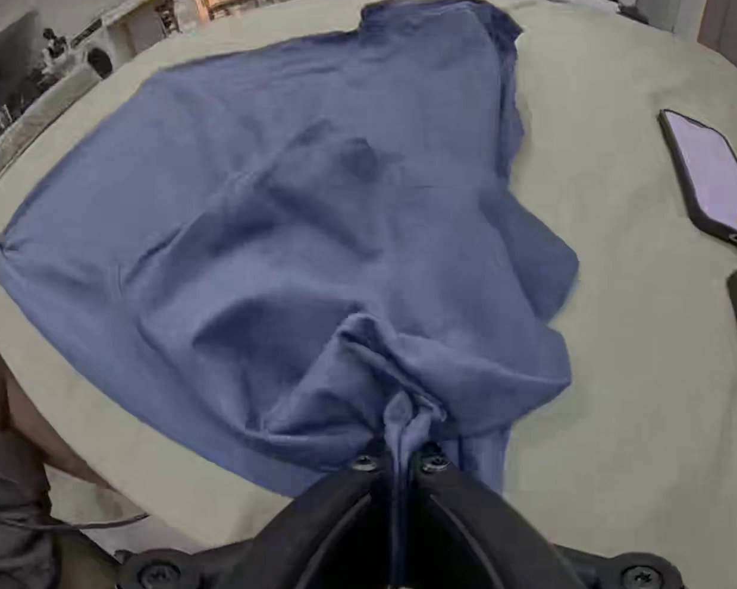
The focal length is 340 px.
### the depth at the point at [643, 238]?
14 cm

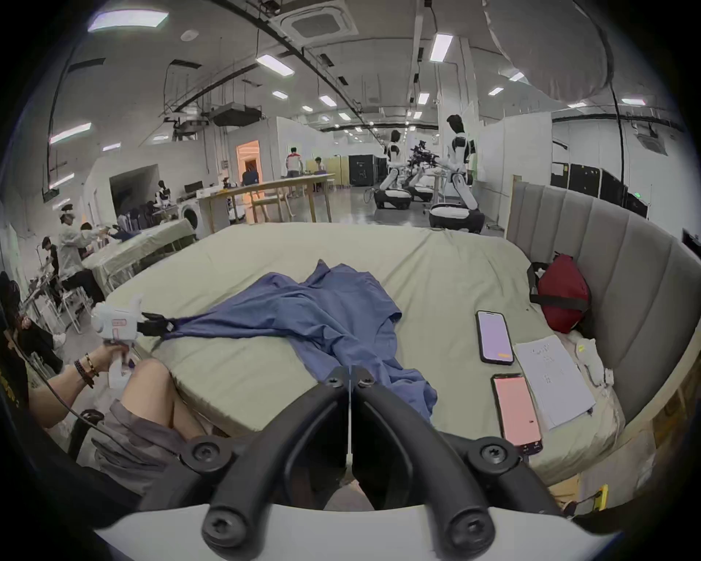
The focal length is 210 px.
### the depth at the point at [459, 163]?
191 cm

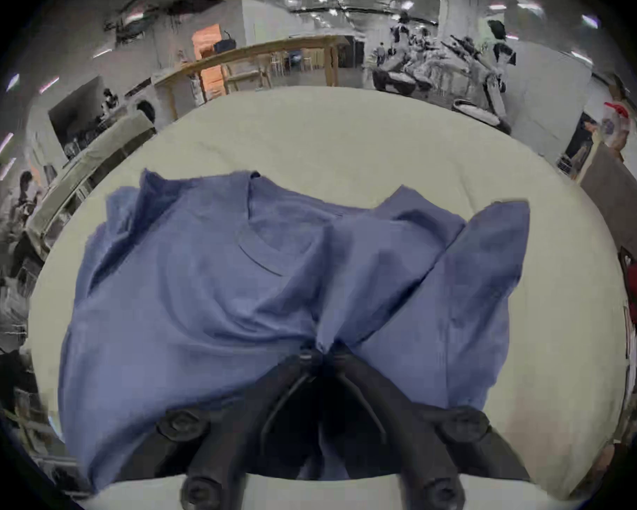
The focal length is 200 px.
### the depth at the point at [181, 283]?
16 cm

